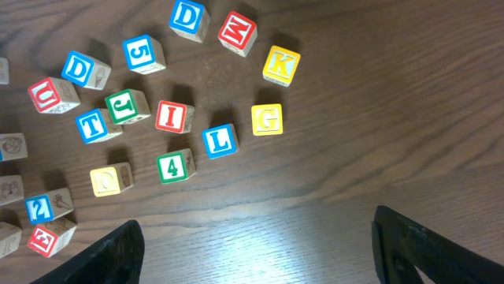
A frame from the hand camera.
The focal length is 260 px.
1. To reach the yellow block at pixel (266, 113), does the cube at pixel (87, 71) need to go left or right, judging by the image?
Right.
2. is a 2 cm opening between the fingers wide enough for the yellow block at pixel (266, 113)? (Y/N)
N.
